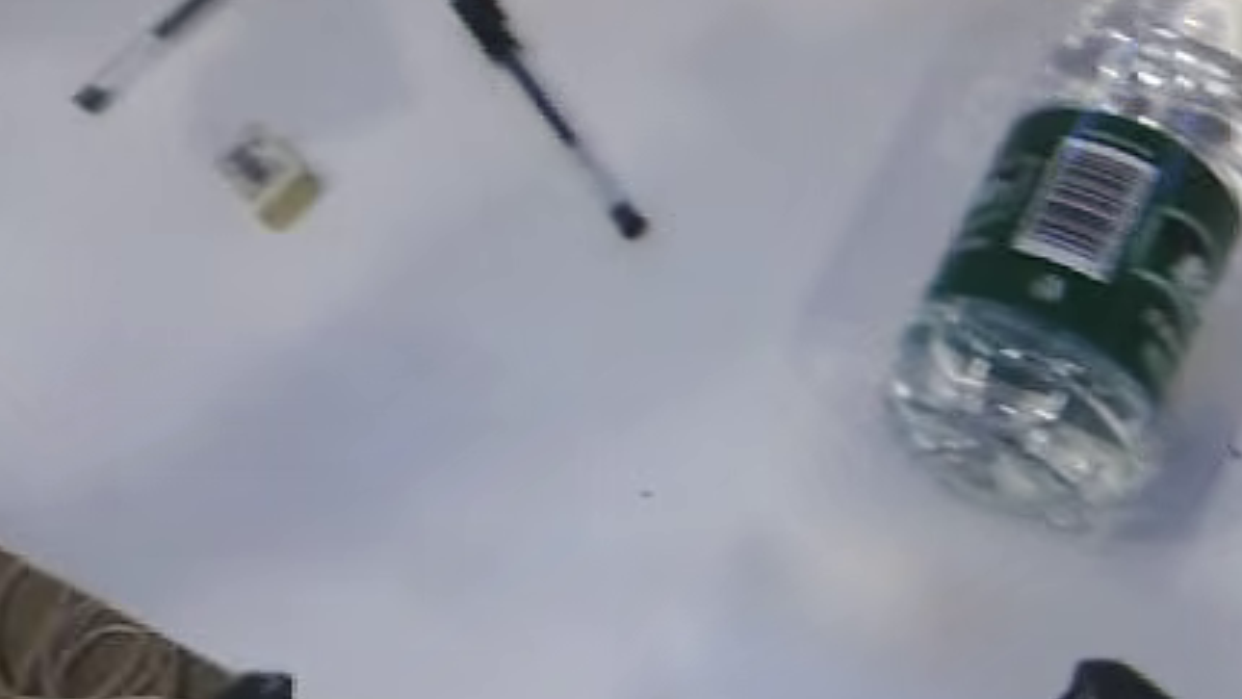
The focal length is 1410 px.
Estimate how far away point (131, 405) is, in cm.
45.9
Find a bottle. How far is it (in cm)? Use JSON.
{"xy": [1044, 348], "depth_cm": 31.2}
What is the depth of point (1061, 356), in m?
0.312
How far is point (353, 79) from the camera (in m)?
0.486
